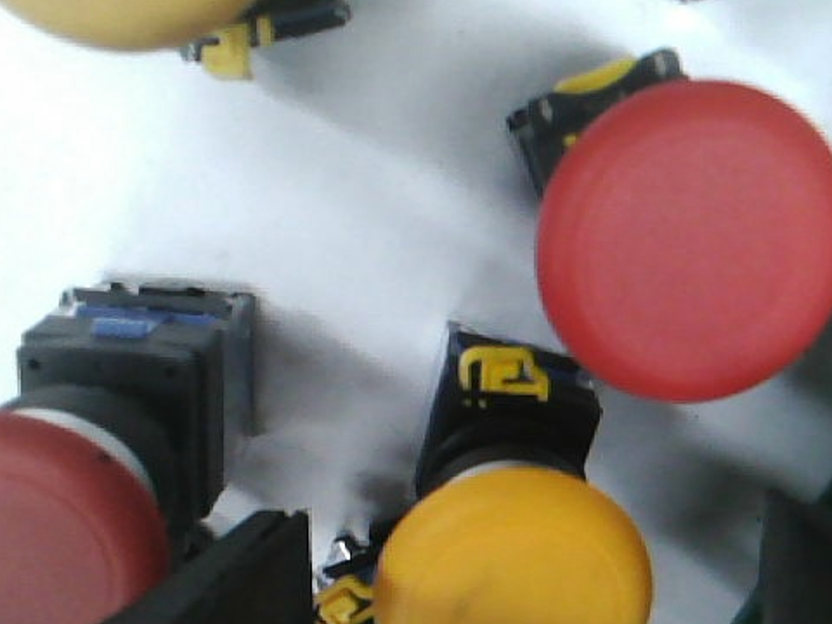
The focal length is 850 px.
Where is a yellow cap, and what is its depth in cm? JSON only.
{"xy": [517, 585], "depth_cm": 11.3}
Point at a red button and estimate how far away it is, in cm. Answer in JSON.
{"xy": [697, 233], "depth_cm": 9.9}
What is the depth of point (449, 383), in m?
0.153
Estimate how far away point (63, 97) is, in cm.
15.9
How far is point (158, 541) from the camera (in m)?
0.109
